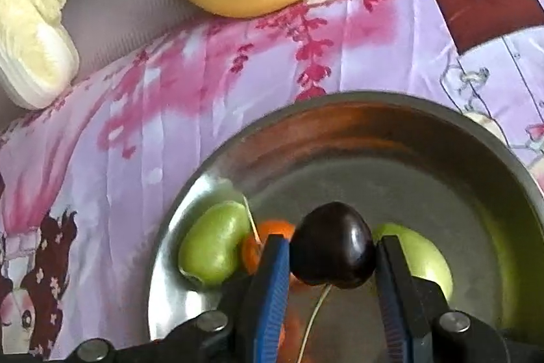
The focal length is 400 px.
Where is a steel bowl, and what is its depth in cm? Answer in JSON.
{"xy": [411, 162], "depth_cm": 23.1}
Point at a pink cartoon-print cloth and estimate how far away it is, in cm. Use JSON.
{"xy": [506, 21], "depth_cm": 26.7}
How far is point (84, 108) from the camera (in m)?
0.38
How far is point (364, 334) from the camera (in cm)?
19.6
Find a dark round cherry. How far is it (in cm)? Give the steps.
Position in the image: (332, 244)
Endpoints: (332, 202), (332, 284)
Size in the image = 284 - 202 = 82 px
Real size ≈ 2.5 cm
Depth = focal length × real size / size in the image = 400 × 2.5 / 82 = 12.2 cm
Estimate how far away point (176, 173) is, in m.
0.29
